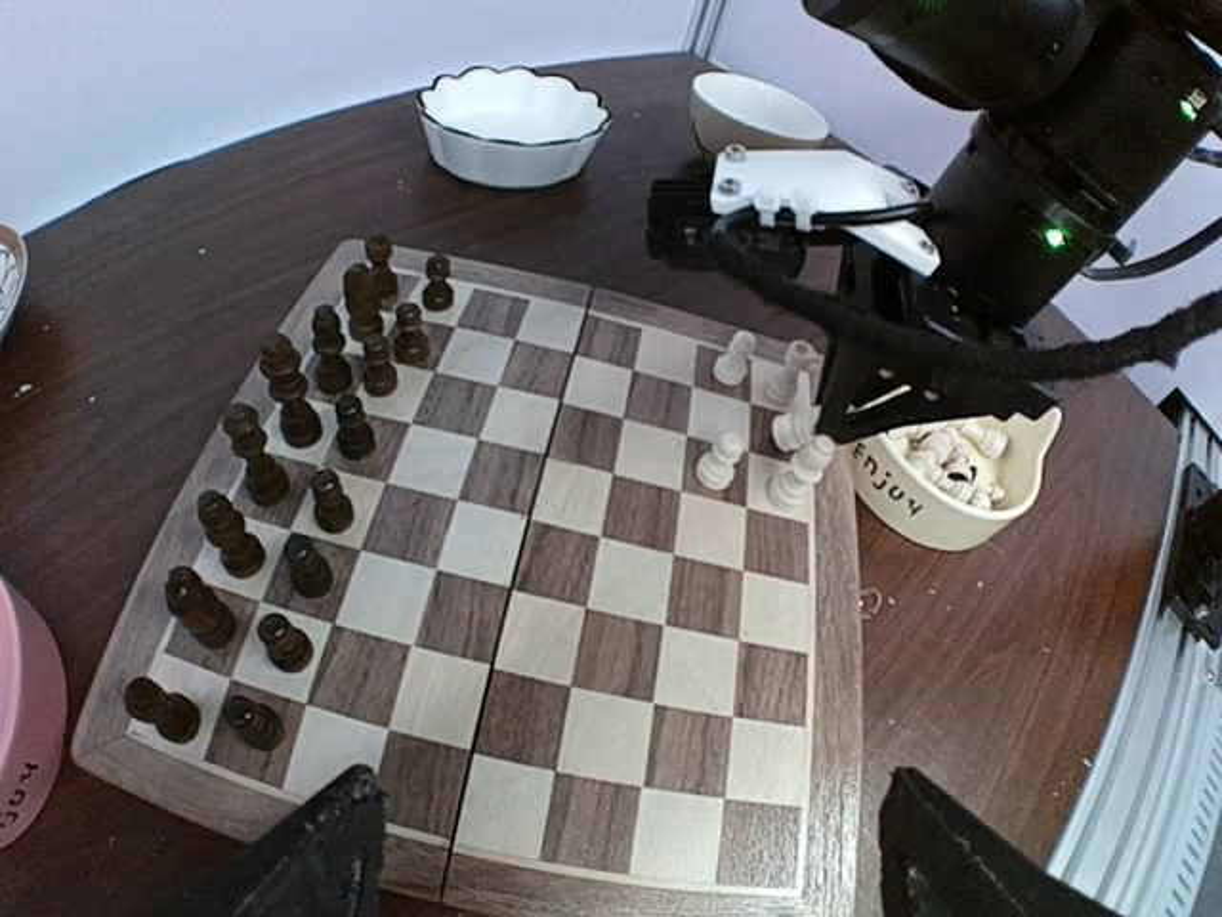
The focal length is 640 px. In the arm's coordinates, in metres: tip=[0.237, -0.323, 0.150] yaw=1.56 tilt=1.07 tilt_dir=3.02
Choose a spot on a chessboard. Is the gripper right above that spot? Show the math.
Chessboard: pixel (587, 658)
Where the gripper would land: (560, 849)
Error right in the image: about 0.005 m
Error up in the image: about 0.068 m
Image right, in the arm's axes = (cos(yaw), sin(yaw)) = (cos(1.56), sin(1.56)) = (0.011, 1.000)
Image up, in the arm's axes = (-sin(yaw), cos(yaw)) = (-1.000, 0.011)
Move = error right * image right + error up * image up = 0.005 * (0.011, 1.000) + 0.068 * (-1.000, 0.011) = (-0.068, 0.006) m
Goal = tip + move = (0.237, -0.323) + (-0.068, 0.006) = (0.169, -0.317) m
Distance to move = sqrt((-0.068)^2 + 0.006^2) = 0.068 m
Lined up (within 0.02 m)? 0.068 >= 0.02, so no
